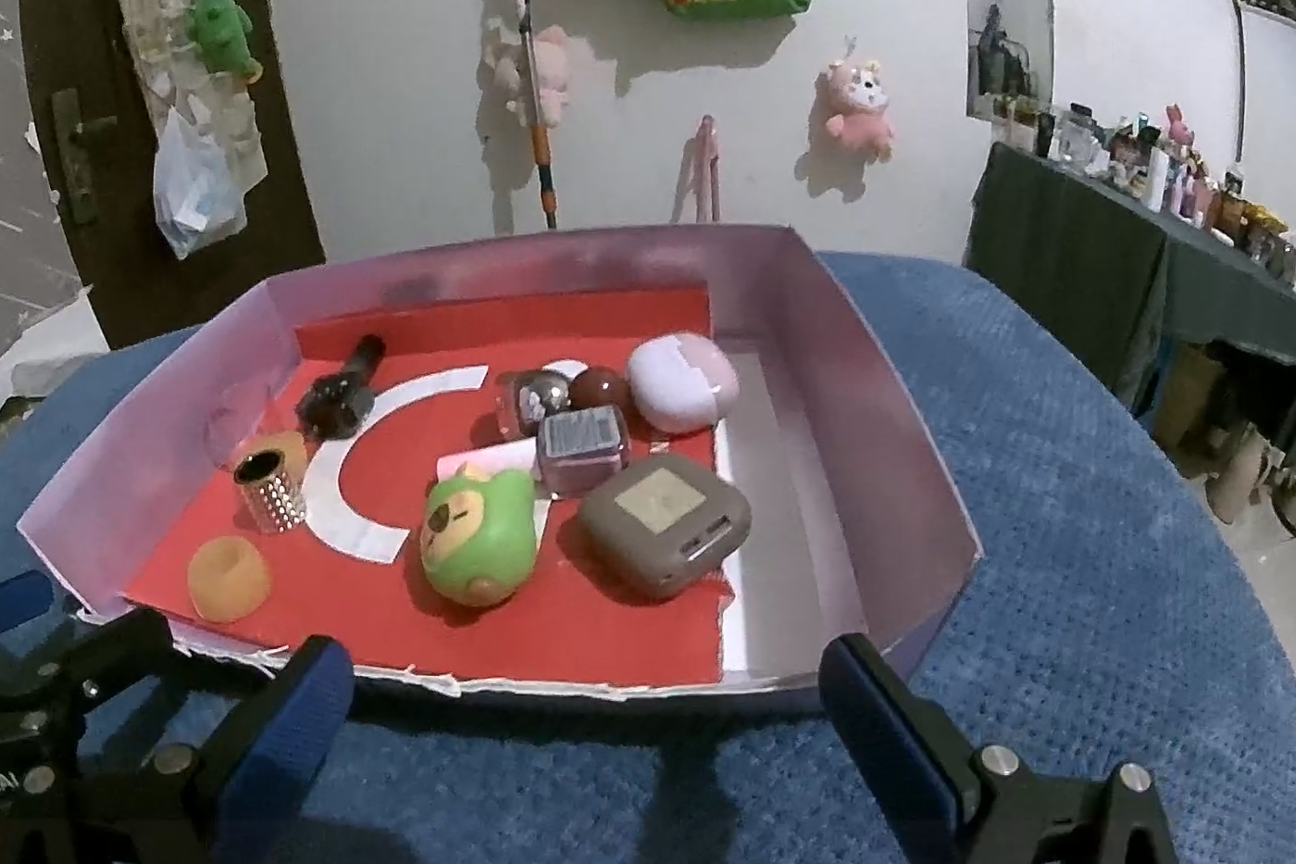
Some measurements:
(1) how far apart the taupe case at (666, 525) and the red liner at (583, 632)
A) 0.071 m
B) 0.026 m
C) 0.118 m
D) 0.043 m
Solution: D)
(2) Does the green toy have a width larger than 0.085 m?
A) No
B) Yes
Solution: A)
(3) From the camera, how far is the green toy?
A) 0.237 m
B) 0.334 m
C) 0.168 m
D) 0.471 m
Solution: C)
(4) Would you say the red liner or the pale pink-lilac tray is farther from the camera?
A) the pale pink-lilac tray
B) the red liner
Solution: B)
(5) Any idea how far the pale pink-lilac tray at (889, 409) is from the green toy at (481, 539)?
A) 0.061 m
B) 0.029 m
C) 0.129 m
Solution: C)
